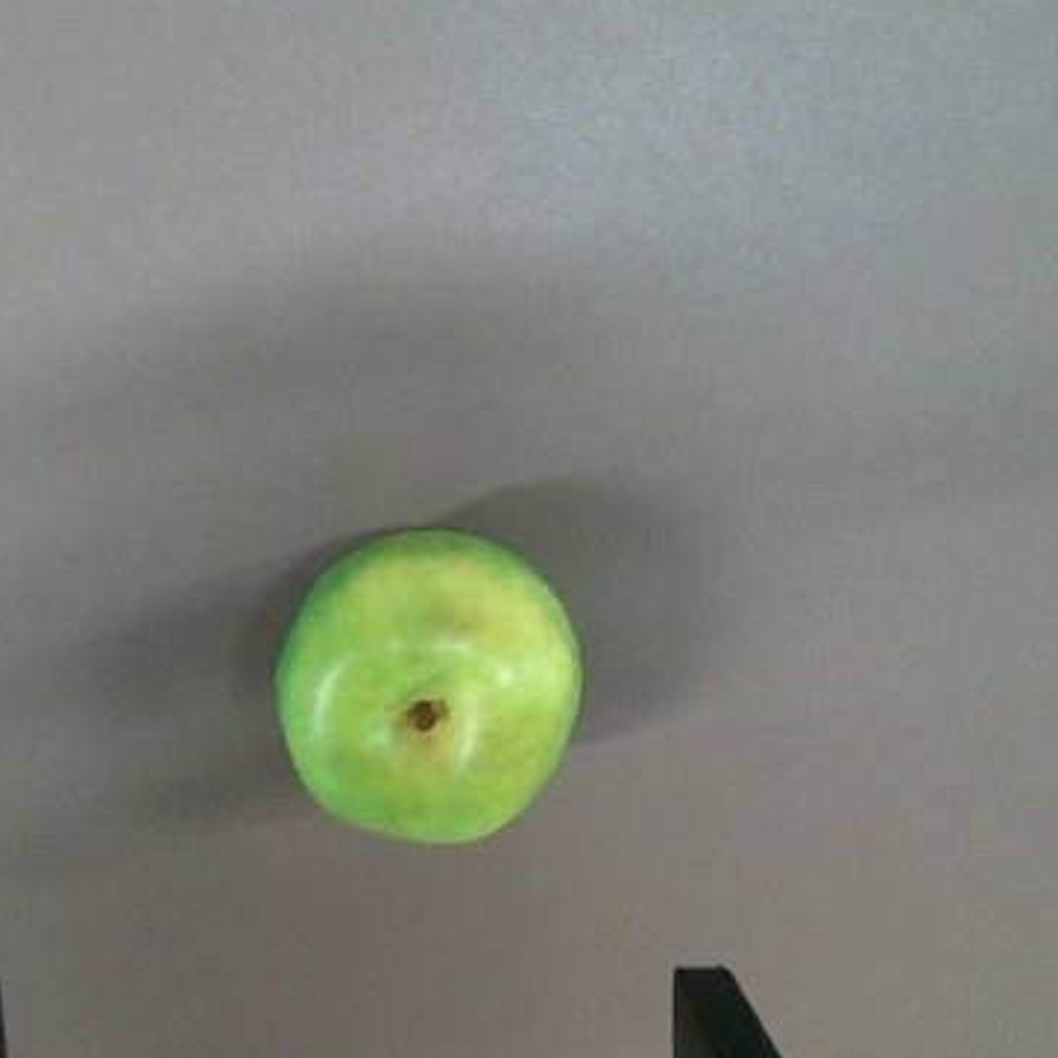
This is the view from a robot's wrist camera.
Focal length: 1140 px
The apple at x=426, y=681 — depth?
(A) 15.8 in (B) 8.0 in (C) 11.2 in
C
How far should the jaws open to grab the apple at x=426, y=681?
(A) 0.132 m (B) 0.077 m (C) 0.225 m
B
